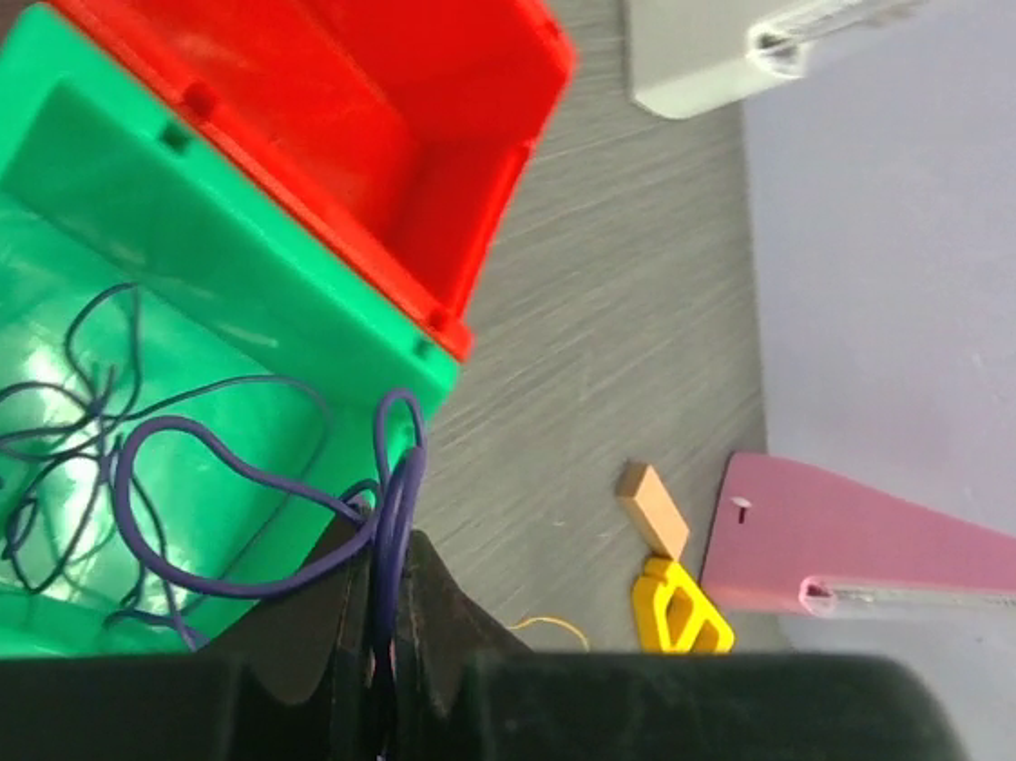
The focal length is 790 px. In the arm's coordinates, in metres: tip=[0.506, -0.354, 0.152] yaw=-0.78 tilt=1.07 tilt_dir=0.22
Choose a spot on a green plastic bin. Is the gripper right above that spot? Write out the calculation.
Green plastic bin: at (75, 200)
Spot straight below the gripper: (100, 483)
Gap right in the picture ~ -0.019 m
Gap up in the picture ~ 0.077 m
Picture right, in the arm's axes = (cos(yaw), sin(yaw)) = (cos(-0.78), sin(-0.78)) = (0.711, -0.703)
Picture up, in the arm's axes = (-sin(yaw), cos(yaw)) = (0.703, 0.711)
Move = gap right * picture right + gap up * picture up = -0.019 * (0.711, -0.703) + 0.077 * (0.703, 0.711) = (0.041, 0.068) m
New position = tip + move = (0.506, -0.354) + (0.041, 0.068) = (0.547, -0.286) m
Distance to move = sqrt(0.041**2 + 0.068**2) = 0.079 m
Lined up (within 0.02 m)? 0.079 >= 0.02, so no
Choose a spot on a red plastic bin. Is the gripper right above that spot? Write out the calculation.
Red plastic bin: at (373, 104)
Spot straight below the gripper: (100, 483)
Gap right in the picture ~ 0.110 m
Gap up in the picture ~ 0.141 m
Picture right, in the arm's axes = (cos(yaw), sin(yaw)) = (cos(-0.78), sin(-0.78)) = (0.711, -0.703)
Picture up, in the arm's axes = (-sin(yaw), cos(yaw)) = (0.703, 0.711)
Move = gap right * picture right + gap up * picture up = 0.110 * (0.711, -0.703) + 0.141 * (0.703, 0.711) = (0.177, 0.023) m
New position = tip + move = (0.506, -0.354) + (0.177, 0.023) = (0.683, -0.331) m
Distance to move = sqrt(0.177**2 + 0.023**2) = 0.178 m
Lined up (within 0.02 m)? 0.178 >= 0.02, so no
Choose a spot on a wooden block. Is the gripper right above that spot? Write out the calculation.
Wooden block: at (645, 499)
Spot straight below the gripper: (100, 483)
Gap right in the picture ~ 0.324 m
Gap up in the picture ~ -0.033 m
Picture right, in the arm's axes = (cos(yaw), sin(yaw)) = (cos(-0.78), sin(-0.78)) = (0.711, -0.703)
Picture up, in the arm's axes = (-sin(yaw), cos(yaw)) = (0.703, 0.711)
Move = gap right * picture right + gap up * picture up = 0.324 * (0.711, -0.703) + (-0.033) * (0.703, 0.711) = (0.207, -0.251) m
New position = tip + move = (0.506, -0.354) + (0.207, -0.251) = (0.713, -0.605) m
Distance to move = sqrt(0.207**2 + (-0.251)**2) = 0.325 m
Lined up (within 0.02 m)? 0.325 >= 0.02, so no
